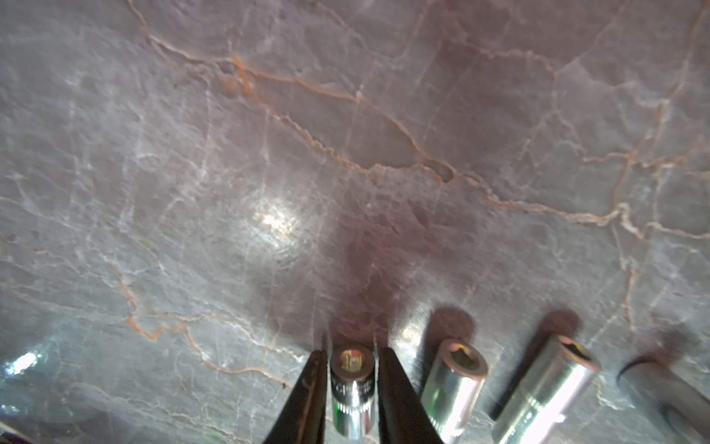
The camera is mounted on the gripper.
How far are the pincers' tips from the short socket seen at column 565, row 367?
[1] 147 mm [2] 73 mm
[2]
